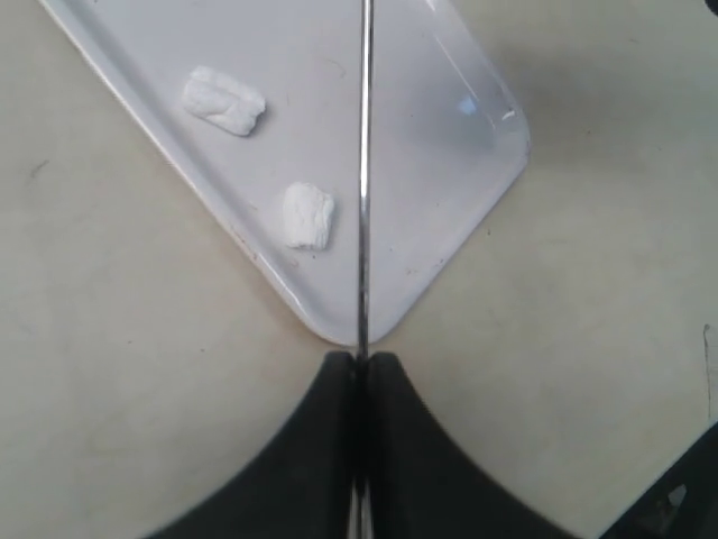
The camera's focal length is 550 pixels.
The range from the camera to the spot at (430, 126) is 0.293m.
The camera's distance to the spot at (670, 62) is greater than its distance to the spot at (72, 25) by 0.303m.
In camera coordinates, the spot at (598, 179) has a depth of 0.380m.
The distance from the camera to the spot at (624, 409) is 0.332m.
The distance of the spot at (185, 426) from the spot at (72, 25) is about 0.143m.
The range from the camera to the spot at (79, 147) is 0.190m.
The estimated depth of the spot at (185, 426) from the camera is 0.188m.
